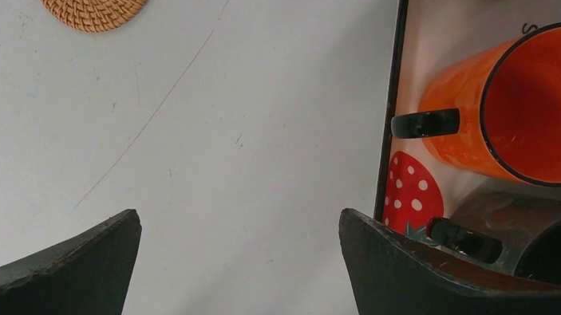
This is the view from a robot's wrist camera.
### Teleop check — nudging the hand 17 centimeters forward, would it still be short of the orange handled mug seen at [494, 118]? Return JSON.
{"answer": false}

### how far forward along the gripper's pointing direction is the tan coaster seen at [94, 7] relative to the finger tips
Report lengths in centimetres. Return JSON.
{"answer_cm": 19.3}

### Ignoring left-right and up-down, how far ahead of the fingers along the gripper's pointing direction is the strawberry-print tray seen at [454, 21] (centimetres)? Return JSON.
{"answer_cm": 17.2}

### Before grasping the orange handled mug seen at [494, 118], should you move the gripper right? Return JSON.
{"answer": true}

